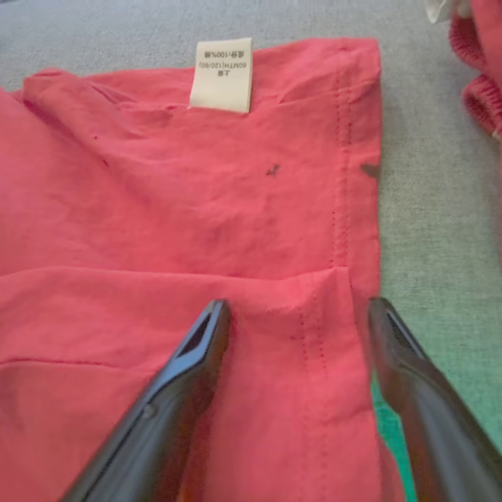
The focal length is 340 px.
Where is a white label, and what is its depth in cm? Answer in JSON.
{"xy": [222, 73], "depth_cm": 15.3}
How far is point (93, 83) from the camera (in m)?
0.163
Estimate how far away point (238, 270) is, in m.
0.120
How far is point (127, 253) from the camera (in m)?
0.125
